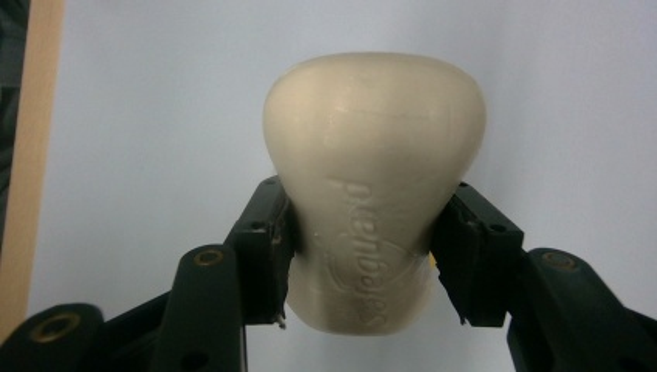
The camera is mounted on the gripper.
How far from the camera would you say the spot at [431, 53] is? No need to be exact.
around 9 in

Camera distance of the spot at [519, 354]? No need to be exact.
around 3 in

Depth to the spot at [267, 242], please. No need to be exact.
around 3 in

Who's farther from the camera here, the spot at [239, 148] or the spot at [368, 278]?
the spot at [239, 148]

